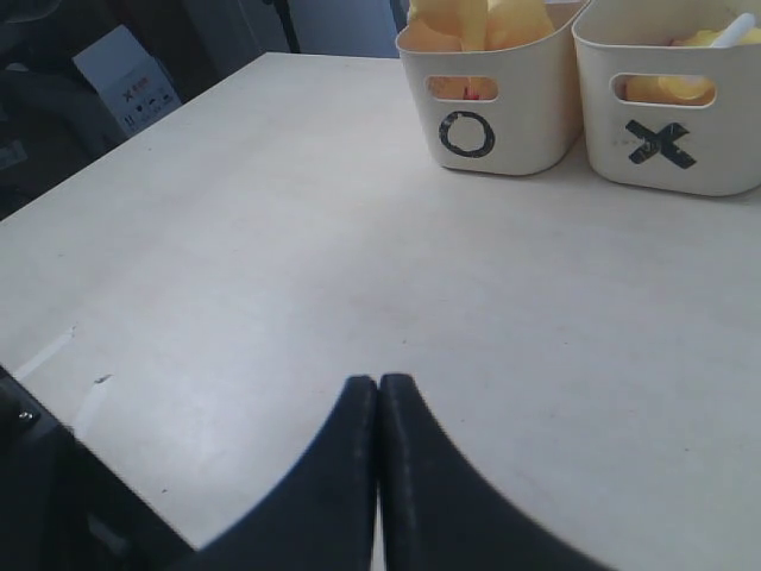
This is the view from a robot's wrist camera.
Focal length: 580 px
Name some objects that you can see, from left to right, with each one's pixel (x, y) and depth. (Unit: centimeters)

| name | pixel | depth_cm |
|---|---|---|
| white plastic bin | [535, 118] | 55.8 |
| yellow toy | [697, 91] | 48.2 |
| white plastic bin | [711, 150] | 47.9 |
| white marker | [744, 23] | 40.3 |

